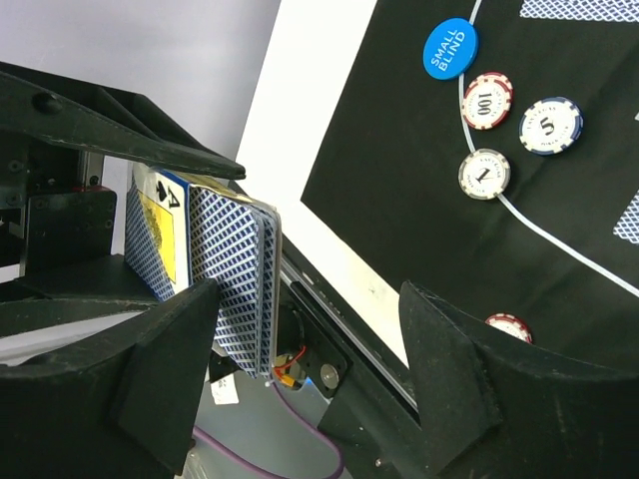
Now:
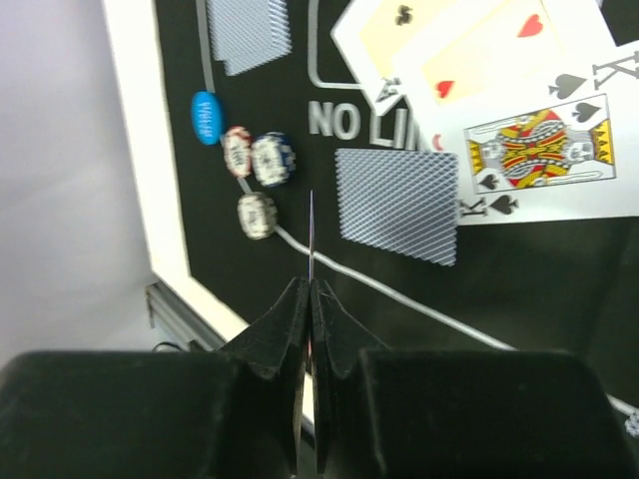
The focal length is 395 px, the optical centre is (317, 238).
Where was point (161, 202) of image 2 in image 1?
[298, 111]
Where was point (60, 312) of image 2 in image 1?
[127, 185]
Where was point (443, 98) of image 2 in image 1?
out of view
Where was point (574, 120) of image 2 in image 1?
out of view
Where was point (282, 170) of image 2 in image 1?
[566, 141]
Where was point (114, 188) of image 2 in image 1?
[230, 75]
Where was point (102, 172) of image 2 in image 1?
[227, 53]
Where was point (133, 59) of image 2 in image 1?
out of view
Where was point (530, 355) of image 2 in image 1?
on the gripper
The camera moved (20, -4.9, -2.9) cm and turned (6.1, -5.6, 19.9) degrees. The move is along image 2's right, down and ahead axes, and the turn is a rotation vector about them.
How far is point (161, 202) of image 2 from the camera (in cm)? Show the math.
Match in image 1: (298, 111)
Lens distortion: small
Without the rotation = (298, 111) rotated by (-6.1, 5.6, -19.9) degrees = (302, 163)
Parallax in x = 302 - 161 = 141 px
Pixels from centre = 302 - 317 = -15 px
Depth = (focal length × move right - pixels from centre × move ahead) / parallax = (395 × 20 - (-15) × (-2.9)) / 141 = (7900 - 43.5) / 141 = 7856.5 / 141 = 55.7 cm
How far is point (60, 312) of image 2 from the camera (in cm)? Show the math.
Match in image 1: (127, 185)
Lens distortion: small
Without the rotation = (127, 185) rotated by (-6.1, 5.6, -19.9) degrees = (173, 286)
Parallax in x = 173 - 60 = 113 px
Pixels from centre = 173 - 317 = -144 px
Depth = (focal length × move right - pixels from centre × move ahead) / parallax = (395 × 20 - (-144) × (-2.9)) / 113 = (7900 - 417.6) / 113 = 7482.4 / 113 = 66.2 cm
